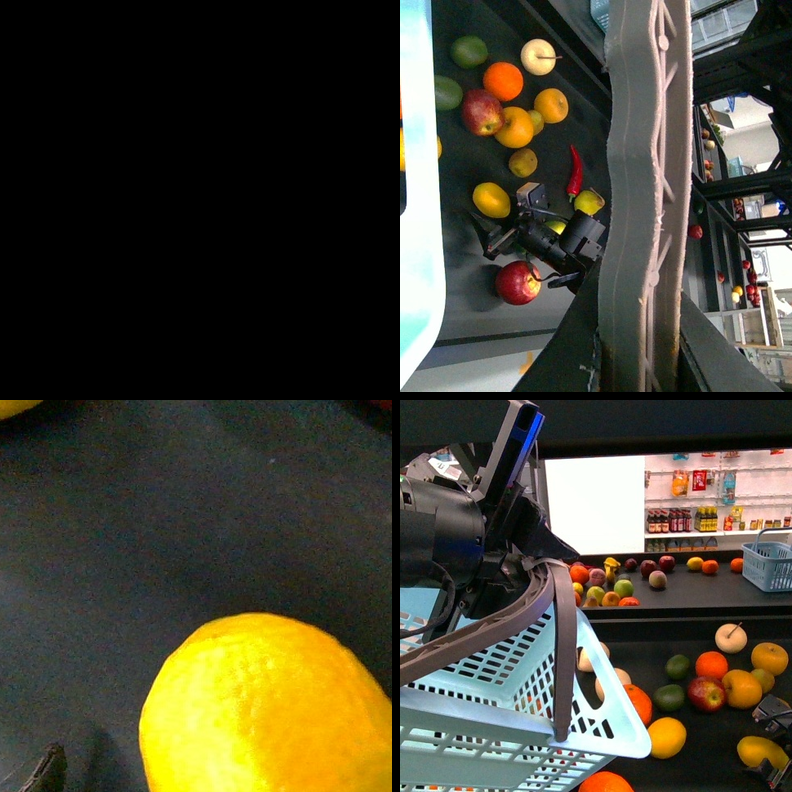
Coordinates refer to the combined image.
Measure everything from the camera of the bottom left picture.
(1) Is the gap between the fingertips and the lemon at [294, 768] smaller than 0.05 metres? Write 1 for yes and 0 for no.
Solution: 1
